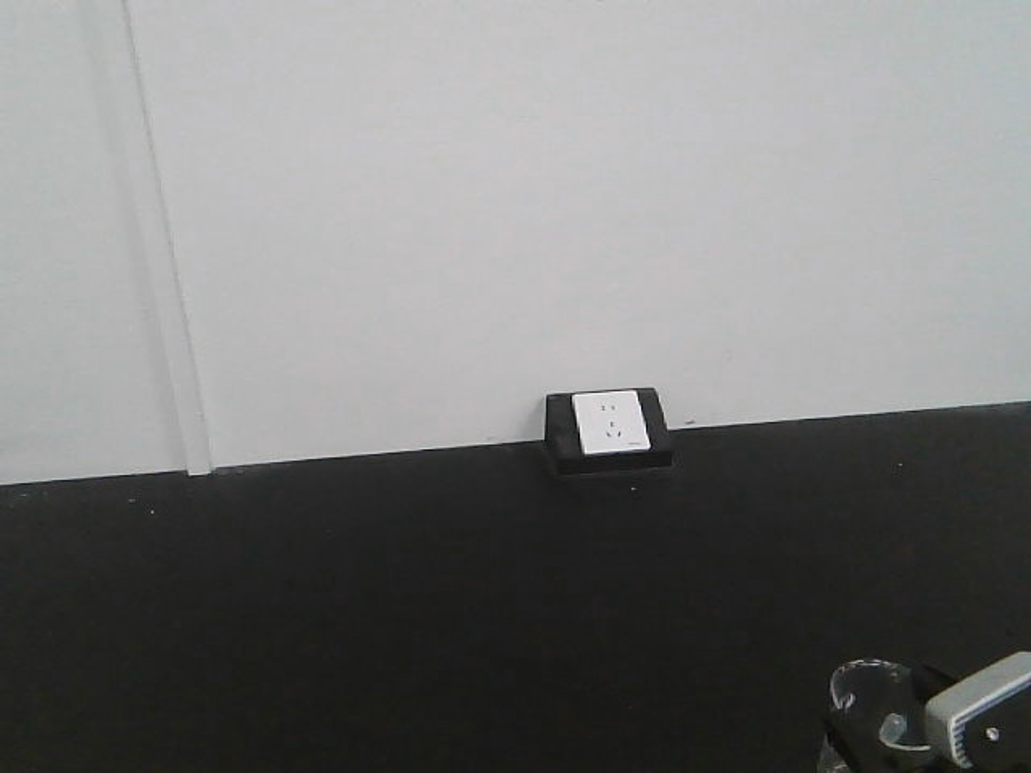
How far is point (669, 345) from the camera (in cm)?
102.3
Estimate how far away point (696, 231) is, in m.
0.97
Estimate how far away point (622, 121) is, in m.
0.90
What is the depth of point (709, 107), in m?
0.91
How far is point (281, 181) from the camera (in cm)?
86.9
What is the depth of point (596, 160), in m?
0.91
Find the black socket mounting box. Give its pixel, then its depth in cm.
(603, 430), 98.4 cm
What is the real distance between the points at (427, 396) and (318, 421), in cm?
13.9
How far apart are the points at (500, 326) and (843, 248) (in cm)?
45.3
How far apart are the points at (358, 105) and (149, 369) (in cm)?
39.8
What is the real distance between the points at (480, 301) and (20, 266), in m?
0.51
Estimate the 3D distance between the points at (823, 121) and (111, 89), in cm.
78.8
